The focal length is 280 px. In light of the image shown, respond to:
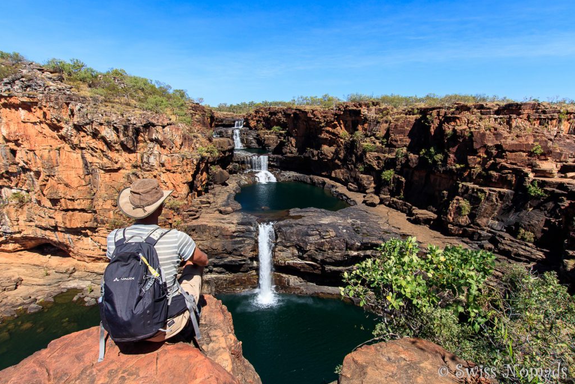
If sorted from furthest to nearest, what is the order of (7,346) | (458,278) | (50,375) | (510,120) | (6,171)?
(510,120), (6,171), (7,346), (458,278), (50,375)

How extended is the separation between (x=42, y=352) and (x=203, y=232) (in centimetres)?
1379

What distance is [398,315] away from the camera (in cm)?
674

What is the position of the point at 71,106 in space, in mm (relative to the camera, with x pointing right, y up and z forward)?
(-11988, 4753, 15393)

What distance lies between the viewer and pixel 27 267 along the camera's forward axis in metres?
16.1

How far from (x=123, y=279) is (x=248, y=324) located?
488 inches

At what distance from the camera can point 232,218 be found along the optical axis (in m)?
18.6

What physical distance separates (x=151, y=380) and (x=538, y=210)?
19.6m

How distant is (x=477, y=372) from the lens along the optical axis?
3870 mm

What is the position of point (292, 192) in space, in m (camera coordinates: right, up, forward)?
(0.48, -0.03, 30.11)

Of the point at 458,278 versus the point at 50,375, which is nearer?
the point at 50,375

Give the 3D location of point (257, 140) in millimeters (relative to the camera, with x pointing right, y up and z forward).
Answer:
(-4914, 8301, 44494)

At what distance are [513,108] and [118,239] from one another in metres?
24.4

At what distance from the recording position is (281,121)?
43.5m

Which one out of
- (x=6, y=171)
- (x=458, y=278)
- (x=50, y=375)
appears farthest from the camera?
(x=6, y=171)

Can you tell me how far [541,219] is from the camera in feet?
48.8

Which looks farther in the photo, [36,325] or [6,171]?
[6,171]

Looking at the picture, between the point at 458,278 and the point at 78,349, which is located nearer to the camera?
the point at 78,349

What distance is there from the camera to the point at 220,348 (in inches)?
135

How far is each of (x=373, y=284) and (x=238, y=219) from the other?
13.0 m

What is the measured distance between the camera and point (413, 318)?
6513 mm

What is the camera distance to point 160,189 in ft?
11.0

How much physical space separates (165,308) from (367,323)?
13.1 metres
